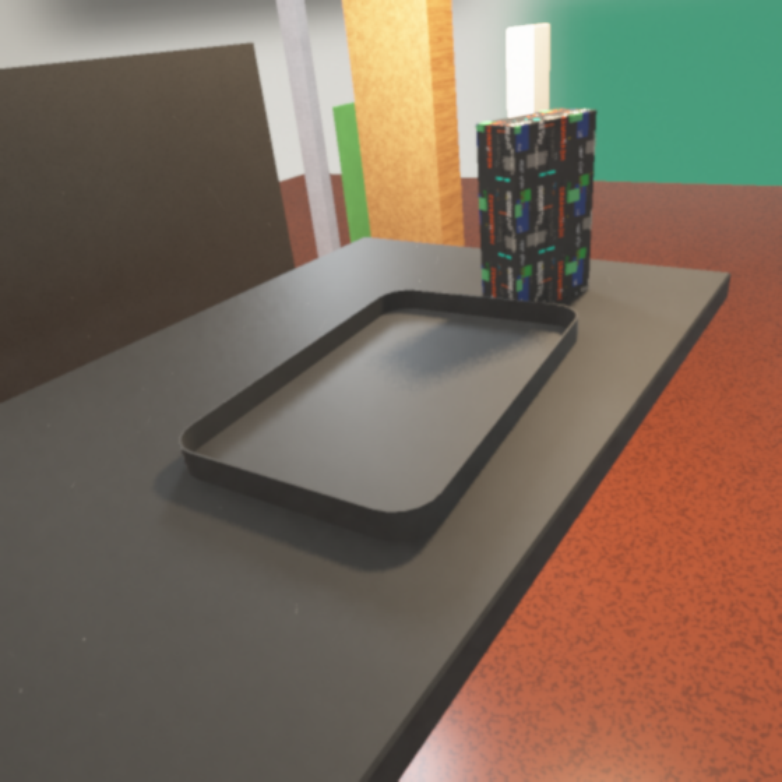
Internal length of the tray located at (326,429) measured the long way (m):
0.32 m
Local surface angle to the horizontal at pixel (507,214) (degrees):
90°
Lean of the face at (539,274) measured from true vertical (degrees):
0°
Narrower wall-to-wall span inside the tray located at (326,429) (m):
0.21 m
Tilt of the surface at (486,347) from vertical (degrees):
90°
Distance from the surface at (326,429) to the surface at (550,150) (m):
0.34 m
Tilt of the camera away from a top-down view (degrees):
61°
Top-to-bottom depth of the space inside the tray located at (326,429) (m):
0.02 m
